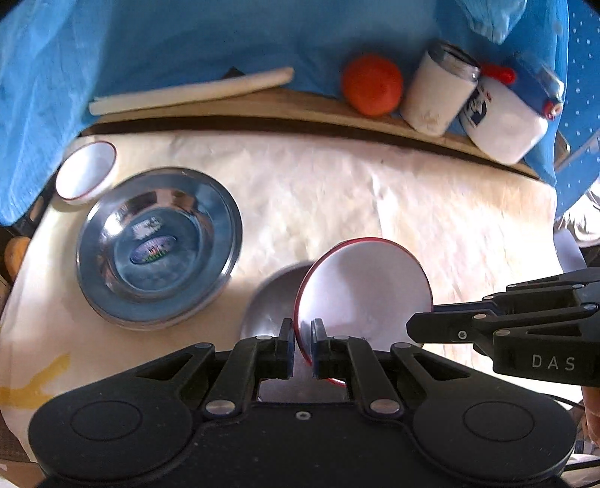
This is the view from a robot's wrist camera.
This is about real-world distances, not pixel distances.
As the crow flies, pixel (341, 226) to pixel (385, 324) is 14.3 cm.
From pixel (335, 299) to pixel (148, 71) it is 32.6 cm.
The photo places pixel (532, 190) at a depth of 33.0 cm.
In terms of distance to the camera, between pixel (385, 324) and pixel (517, 198) the larger belongs to pixel (517, 198).
Between pixel (341, 226) and pixel (331, 276), the one that lies farther from the camera is pixel (341, 226).
From where the picture was taken, pixel (335, 299) is about 16.4 cm away.
Along the camera's viewing axis, pixel (148, 71) is 24.1 cm out.
